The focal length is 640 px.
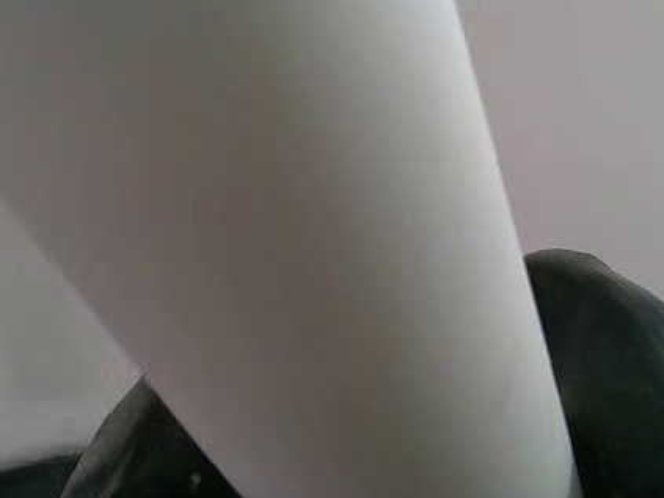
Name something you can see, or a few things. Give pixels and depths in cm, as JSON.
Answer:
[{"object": "thick white leg", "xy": [258, 176], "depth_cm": 5.6}]

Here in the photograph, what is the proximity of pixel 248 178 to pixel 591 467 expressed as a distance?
4.3 cm

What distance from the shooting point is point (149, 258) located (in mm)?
61

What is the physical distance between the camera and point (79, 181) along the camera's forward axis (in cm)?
5.9

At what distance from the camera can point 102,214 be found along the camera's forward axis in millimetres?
60

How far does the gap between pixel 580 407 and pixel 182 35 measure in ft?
0.17

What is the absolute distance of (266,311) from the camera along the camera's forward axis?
6.1cm

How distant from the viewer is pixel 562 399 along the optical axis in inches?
2.48

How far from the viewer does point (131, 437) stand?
0.07 meters

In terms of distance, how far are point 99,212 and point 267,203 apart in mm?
16

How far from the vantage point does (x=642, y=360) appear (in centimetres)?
6.1

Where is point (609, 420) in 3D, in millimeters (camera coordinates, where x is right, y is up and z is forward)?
(26, -16, 59)

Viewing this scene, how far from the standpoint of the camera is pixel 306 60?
0.05m

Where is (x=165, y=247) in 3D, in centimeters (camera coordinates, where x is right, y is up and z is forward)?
(-1.5, 0.0, 6.0)

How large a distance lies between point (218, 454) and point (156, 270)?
0.02 metres
